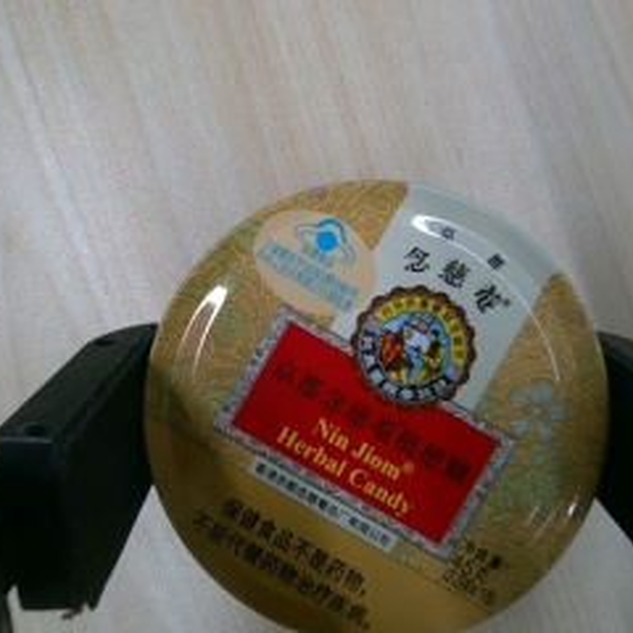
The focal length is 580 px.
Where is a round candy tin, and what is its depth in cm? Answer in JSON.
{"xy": [375, 389], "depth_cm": 7.4}
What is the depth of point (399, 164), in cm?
12.7
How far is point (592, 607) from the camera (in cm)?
12.2
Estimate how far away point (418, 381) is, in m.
0.073
